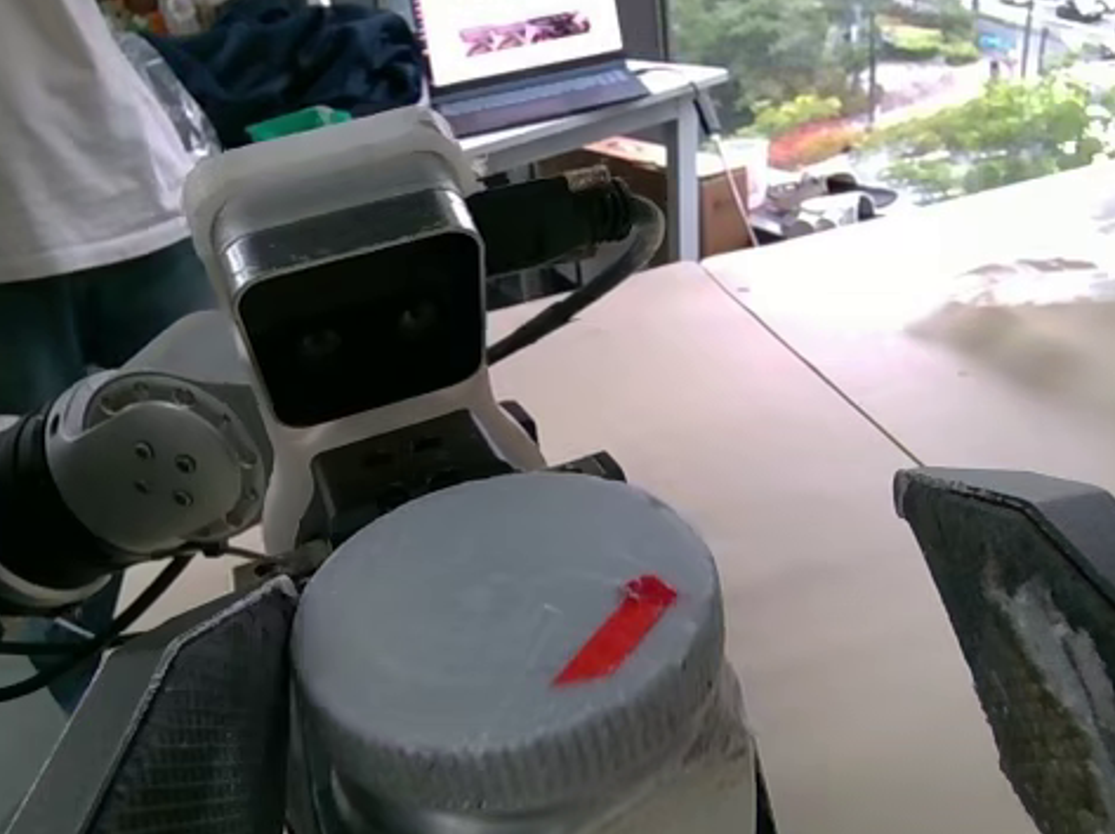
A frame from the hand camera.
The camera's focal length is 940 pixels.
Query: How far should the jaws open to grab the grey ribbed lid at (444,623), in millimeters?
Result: 43 mm
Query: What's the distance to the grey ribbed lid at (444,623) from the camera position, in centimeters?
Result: 9.6 cm
